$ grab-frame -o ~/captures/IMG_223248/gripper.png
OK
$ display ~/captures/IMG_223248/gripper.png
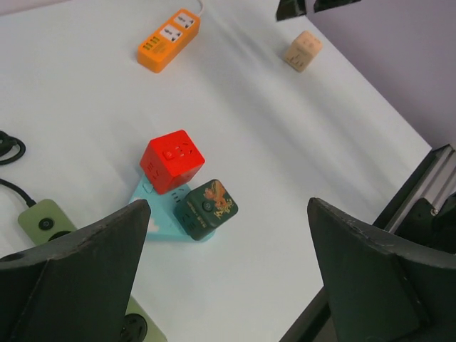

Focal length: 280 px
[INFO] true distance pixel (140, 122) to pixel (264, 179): 0.24m
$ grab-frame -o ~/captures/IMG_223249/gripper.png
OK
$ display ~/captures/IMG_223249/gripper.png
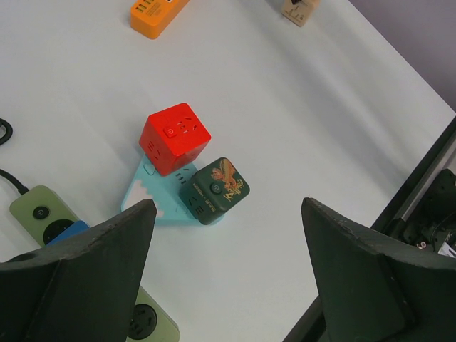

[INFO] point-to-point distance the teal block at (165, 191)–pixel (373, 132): 0.42m
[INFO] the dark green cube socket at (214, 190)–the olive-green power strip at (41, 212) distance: 0.20m
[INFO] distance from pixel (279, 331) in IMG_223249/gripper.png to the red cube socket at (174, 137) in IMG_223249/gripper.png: 0.30m
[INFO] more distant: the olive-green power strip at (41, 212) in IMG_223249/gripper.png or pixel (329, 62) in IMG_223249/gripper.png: pixel (329, 62) in IMG_223249/gripper.png
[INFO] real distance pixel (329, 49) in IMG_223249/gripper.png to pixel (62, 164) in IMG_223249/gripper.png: 0.54m
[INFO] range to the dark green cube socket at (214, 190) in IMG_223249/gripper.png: 0.31m
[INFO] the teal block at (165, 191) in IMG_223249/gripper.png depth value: 0.36m
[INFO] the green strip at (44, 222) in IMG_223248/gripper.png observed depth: 0.35m
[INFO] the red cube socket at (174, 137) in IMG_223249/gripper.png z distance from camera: 0.32m
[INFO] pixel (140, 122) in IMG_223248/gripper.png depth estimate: 0.48m
